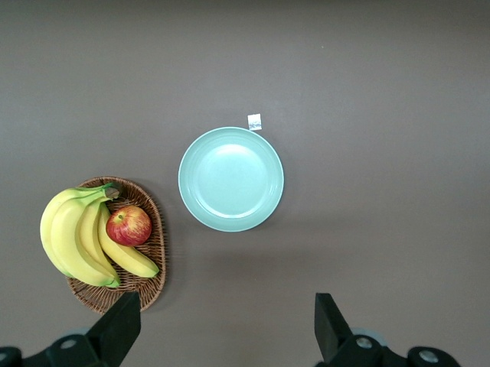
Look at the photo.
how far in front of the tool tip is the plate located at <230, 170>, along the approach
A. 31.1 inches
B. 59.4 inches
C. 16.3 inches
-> C
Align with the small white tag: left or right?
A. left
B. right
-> B
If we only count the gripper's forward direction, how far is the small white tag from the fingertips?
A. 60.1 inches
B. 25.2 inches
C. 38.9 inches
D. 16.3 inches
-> D
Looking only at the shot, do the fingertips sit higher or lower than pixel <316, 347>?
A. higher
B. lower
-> A
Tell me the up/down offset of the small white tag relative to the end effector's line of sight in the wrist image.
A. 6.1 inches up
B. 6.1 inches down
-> A
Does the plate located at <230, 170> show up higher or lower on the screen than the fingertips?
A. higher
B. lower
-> A
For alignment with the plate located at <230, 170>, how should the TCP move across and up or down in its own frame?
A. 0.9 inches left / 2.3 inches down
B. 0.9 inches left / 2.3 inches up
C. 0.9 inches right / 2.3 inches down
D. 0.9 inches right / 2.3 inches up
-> B
